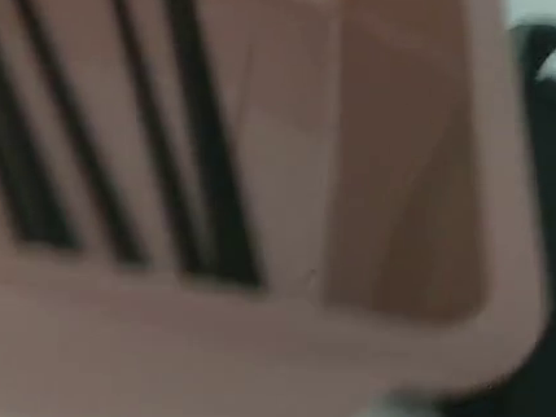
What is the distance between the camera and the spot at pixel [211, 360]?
10.0 in

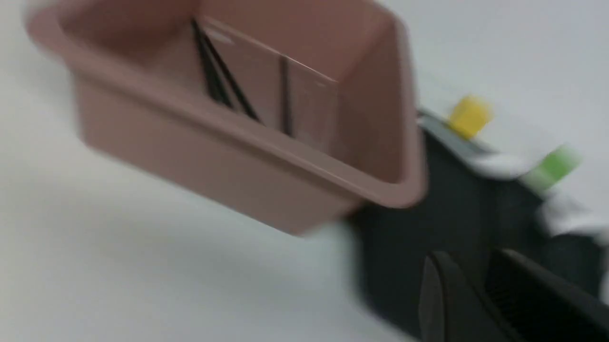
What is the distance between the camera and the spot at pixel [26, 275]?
7.5 in

